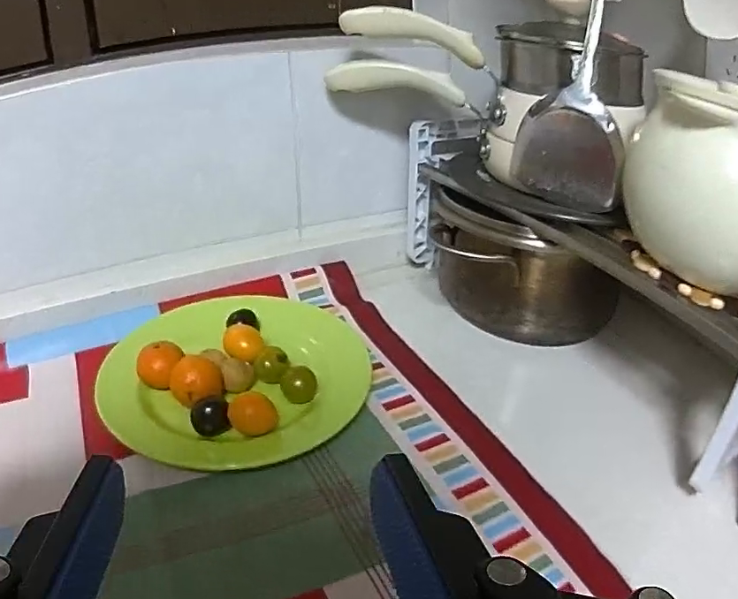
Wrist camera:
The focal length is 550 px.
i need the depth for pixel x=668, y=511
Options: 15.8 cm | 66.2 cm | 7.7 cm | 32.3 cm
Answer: 32.3 cm
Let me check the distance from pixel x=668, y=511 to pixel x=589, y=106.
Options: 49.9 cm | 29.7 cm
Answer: 29.7 cm
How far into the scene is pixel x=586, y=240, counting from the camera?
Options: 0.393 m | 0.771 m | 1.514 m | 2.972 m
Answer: 0.393 m
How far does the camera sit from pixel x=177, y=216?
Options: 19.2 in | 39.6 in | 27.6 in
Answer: 19.2 in
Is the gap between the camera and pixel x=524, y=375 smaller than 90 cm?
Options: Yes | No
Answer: Yes
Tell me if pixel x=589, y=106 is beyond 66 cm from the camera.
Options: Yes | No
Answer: No
